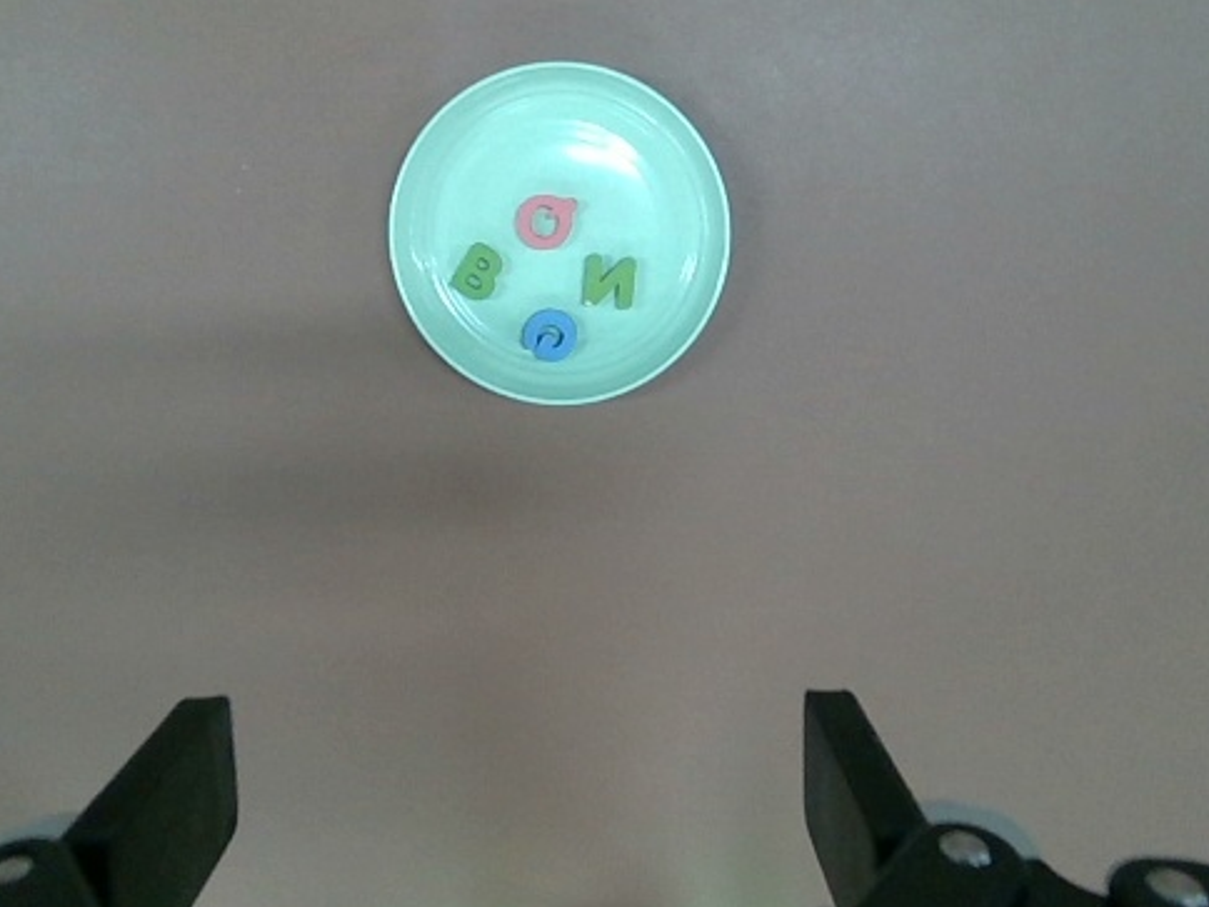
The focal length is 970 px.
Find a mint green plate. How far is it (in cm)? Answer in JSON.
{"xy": [445, 171], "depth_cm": 57.0}
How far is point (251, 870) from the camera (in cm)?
67.6
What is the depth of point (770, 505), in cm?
61.1
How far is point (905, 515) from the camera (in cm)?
61.0
